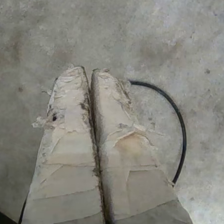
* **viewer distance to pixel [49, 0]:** 18.8 inches
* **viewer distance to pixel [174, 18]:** 19.9 inches
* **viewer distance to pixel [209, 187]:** 22.5 inches
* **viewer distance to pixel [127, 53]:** 20.0 inches
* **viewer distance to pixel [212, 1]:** 19.9 inches
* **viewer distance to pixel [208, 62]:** 20.7 inches
